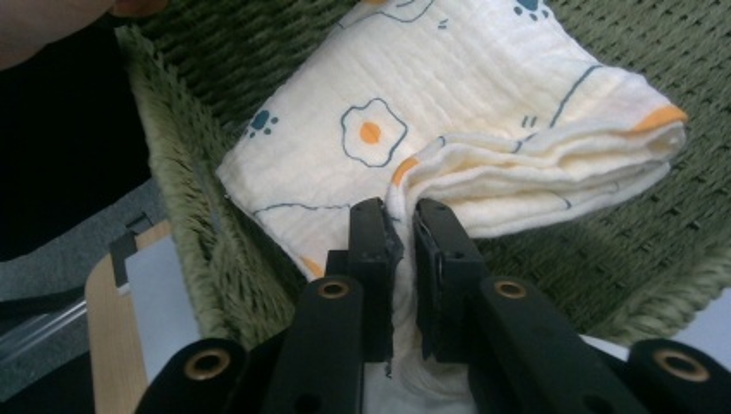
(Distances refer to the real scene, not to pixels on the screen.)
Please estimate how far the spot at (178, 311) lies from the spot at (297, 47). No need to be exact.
~0.20 meters
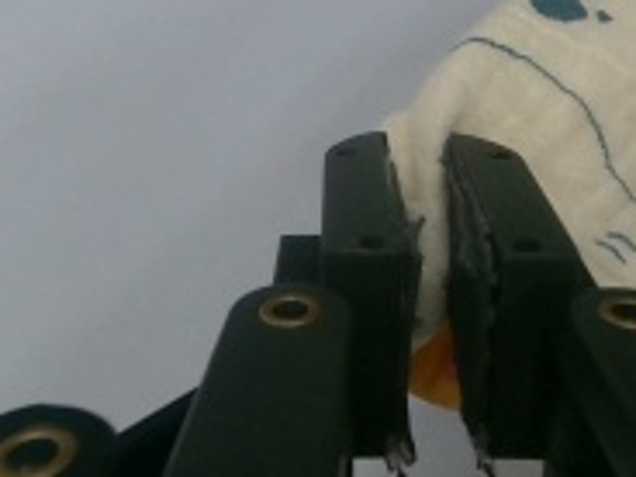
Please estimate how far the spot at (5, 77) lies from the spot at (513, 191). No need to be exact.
~0.17 meters
